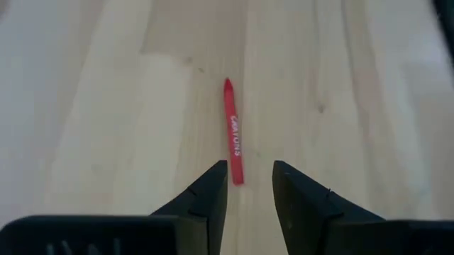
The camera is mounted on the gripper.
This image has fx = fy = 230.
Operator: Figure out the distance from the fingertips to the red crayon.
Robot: About 7.3 centimetres straight-line.
